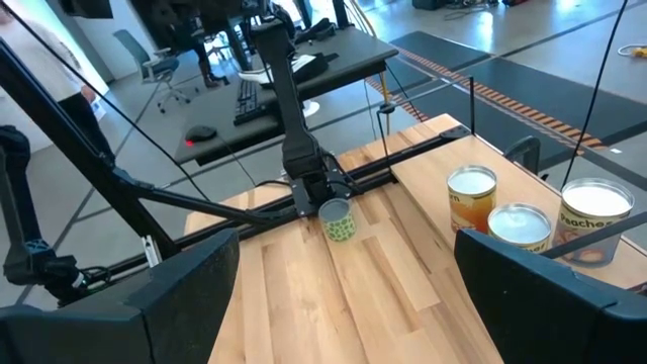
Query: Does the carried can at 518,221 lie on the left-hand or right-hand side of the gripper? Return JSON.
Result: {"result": "right"}
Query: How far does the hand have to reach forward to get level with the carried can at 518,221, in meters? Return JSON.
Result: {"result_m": 0.27}
